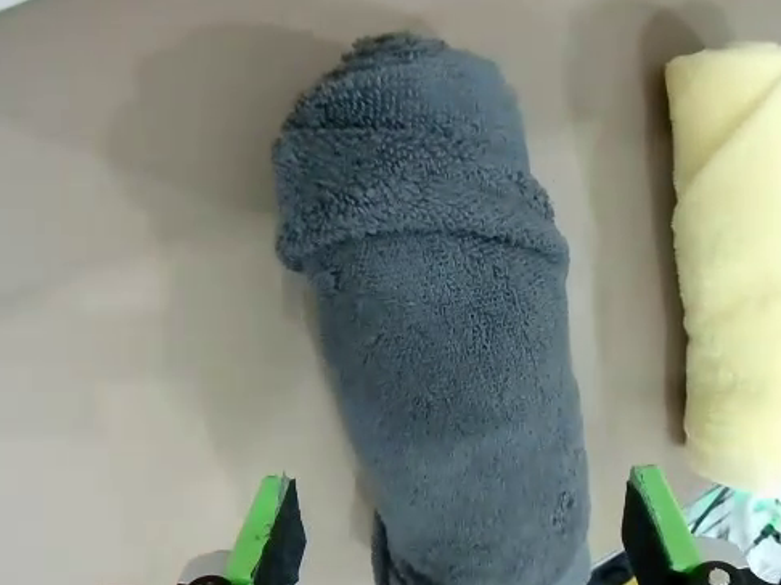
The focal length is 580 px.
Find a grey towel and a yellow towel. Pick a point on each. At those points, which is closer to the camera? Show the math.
Grey towel: at (420, 233), depth ≈ 13.5 cm
Yellow towel: at (756, 222), depth ≈ 21.7 cm
Comparison: 13.5 < 21.7
Answer: grey towel
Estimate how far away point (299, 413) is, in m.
0.20
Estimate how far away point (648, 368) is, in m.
0.28
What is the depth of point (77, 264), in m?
0.16
